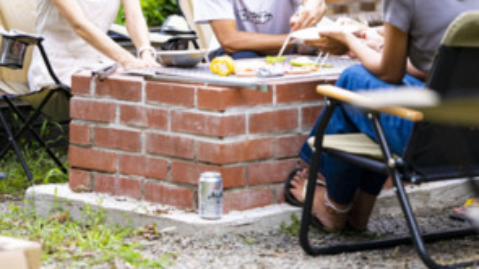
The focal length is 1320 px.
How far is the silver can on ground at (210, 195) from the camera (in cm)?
423.8
